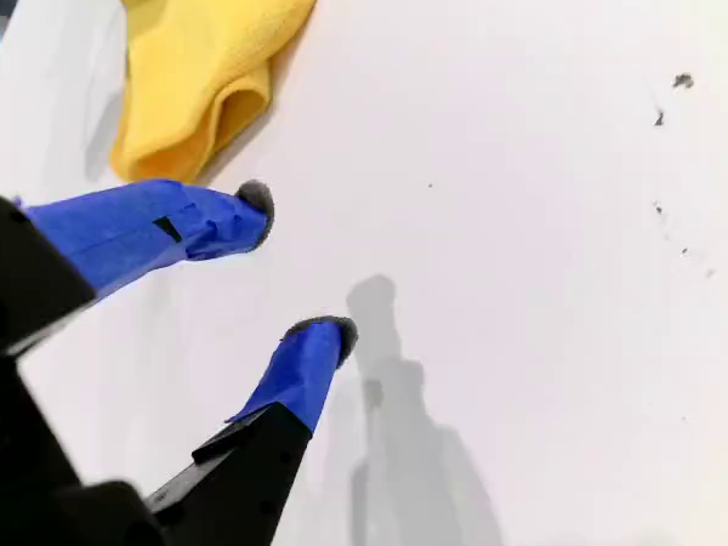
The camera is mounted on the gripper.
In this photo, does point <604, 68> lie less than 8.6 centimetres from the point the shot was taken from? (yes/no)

No

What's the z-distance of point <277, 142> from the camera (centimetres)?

24.2

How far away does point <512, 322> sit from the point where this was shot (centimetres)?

15.6

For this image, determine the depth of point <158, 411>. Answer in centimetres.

26.7

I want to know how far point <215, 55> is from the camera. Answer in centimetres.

25.2

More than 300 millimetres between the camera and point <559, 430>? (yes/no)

No

